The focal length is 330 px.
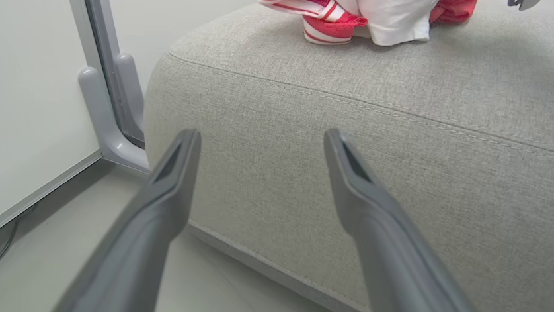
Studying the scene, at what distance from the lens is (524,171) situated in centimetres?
22.2

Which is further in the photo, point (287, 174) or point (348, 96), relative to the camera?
point (287, 174)

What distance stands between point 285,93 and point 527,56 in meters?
0.217

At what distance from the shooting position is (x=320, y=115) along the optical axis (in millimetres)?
277

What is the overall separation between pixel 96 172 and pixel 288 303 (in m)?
0.494

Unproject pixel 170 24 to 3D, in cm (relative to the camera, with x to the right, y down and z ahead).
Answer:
(-24.2, -29.8, 69.7)

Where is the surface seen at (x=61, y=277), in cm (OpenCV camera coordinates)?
(-33.5, 19.0, 51.4)

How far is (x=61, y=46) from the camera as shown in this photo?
500mm

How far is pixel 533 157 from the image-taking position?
0.221 m

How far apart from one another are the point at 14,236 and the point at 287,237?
52.2 cm

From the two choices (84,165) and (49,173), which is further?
(84,165)

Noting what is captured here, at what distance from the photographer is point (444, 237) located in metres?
0.257

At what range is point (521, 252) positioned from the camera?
0.769 ft

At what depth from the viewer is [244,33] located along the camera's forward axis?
357mm

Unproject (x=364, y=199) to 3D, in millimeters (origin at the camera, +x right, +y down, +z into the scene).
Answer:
(21, 10, 80)

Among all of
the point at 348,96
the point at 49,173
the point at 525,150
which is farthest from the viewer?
the point at 49,173

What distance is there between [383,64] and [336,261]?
195mm

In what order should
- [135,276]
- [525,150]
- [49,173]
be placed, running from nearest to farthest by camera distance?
[135,276] → [525,150] → [49,173]

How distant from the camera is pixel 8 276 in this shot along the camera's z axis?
0.510m

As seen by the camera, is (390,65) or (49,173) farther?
(49,173)

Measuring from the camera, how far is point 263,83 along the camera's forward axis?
0.997 ft

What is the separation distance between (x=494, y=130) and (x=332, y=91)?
124mm

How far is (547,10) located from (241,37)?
1.266 feet
